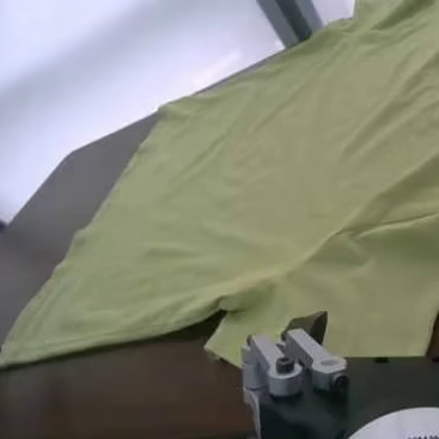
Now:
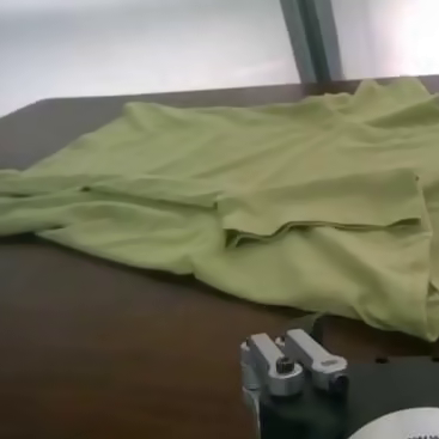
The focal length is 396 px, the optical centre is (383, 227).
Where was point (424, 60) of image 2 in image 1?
out of view
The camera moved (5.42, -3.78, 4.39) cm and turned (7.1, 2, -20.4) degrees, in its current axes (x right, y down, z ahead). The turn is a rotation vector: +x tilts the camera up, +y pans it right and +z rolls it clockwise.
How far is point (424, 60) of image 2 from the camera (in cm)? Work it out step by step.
In image 1: out of view, so can't triangulate
Estimated depth ≈ 76.8 cm
